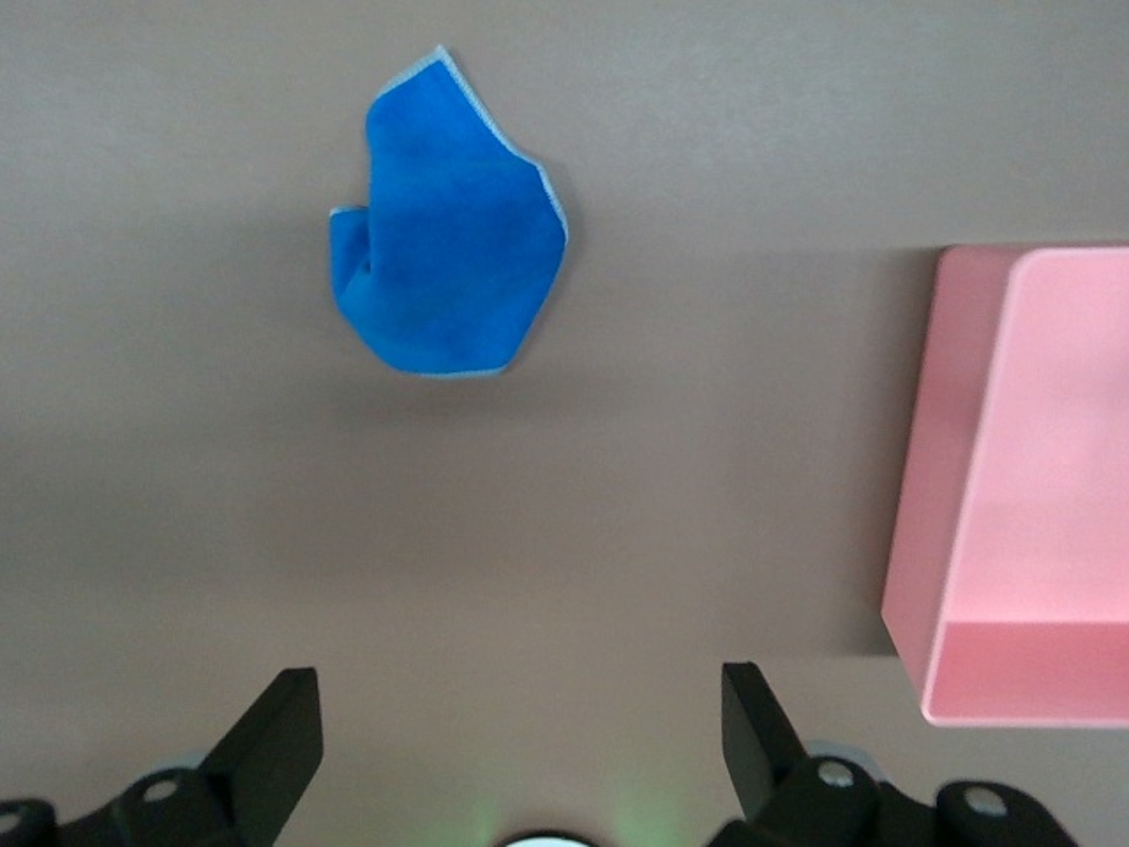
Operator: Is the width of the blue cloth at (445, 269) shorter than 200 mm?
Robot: Yes.
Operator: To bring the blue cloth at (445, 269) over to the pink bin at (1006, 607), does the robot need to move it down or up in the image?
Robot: down
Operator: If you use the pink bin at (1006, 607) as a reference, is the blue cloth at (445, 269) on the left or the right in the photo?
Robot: left
